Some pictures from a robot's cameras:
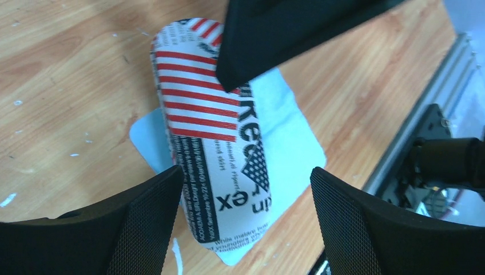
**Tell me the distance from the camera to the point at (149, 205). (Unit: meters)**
The point at (149, 205) sits about 0.099m away.

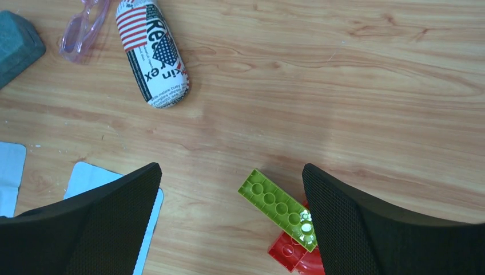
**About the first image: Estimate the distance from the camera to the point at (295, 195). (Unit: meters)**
Approximately 0.233m.

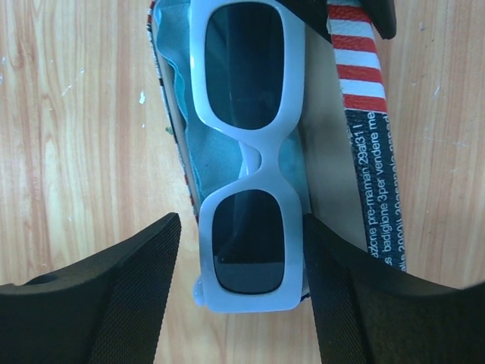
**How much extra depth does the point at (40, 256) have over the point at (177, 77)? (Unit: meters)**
Roughly 0.081m.

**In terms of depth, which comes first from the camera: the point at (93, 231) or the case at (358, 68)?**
That's the case at (358, 68).

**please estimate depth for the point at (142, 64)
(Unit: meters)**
I'd say 0.187m.

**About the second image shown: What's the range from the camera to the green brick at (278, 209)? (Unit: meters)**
It's roughly 0.256m from the lens.

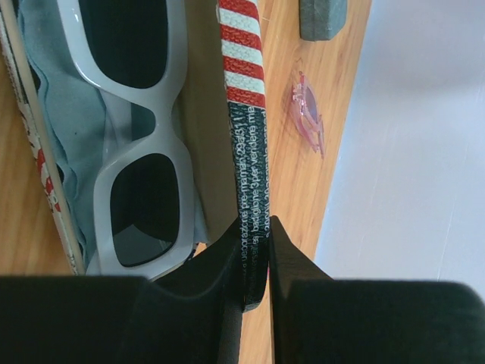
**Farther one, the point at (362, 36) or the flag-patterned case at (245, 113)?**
The point at (362, 36) lies farther out.

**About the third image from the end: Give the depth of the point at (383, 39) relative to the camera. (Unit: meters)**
About 0.284m from the camera.

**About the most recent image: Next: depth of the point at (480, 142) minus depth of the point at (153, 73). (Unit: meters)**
0.442m more distance.

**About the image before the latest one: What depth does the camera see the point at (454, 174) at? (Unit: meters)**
Somewhere near 0.165m.

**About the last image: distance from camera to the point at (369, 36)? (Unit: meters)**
Somewhere near 0.678m.

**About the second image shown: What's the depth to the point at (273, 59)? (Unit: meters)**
Somewhere near 0.305m.

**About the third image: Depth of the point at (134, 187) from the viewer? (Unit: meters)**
About 0.200m.

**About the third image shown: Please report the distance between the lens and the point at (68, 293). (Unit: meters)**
Looks like 0.064m.

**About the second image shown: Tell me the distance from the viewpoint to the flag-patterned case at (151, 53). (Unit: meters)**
Maybe 0.290m.

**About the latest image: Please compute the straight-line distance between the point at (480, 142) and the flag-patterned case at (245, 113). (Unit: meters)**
Around 0.657m.

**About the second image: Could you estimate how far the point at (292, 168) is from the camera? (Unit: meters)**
I'd say 0.287m.

